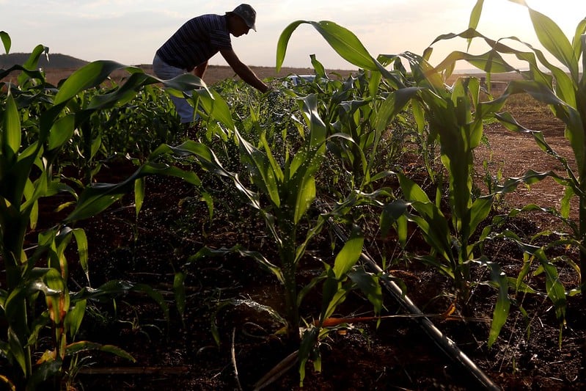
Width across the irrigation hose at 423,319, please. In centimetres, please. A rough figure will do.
3
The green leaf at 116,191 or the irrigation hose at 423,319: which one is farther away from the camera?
irrigation hose
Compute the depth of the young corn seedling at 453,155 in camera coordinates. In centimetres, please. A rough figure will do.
248
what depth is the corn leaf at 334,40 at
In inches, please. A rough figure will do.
94
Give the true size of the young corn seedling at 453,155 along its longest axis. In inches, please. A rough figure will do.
42
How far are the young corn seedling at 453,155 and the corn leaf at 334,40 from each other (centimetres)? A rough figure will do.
51
